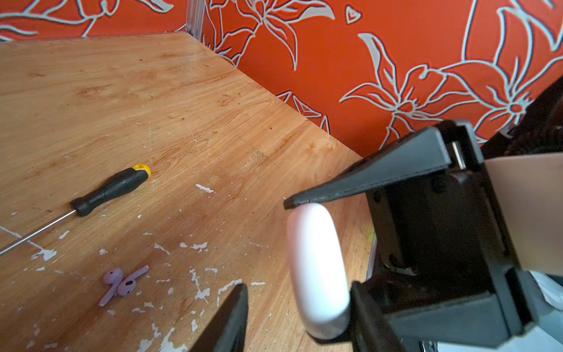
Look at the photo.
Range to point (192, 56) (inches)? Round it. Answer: Around 24 inches.
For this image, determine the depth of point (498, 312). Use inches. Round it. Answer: 4 inches from the camera.
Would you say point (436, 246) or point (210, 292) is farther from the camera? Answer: I think point (210, 292).
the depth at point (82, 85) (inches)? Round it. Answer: Estimated at 16 inches.
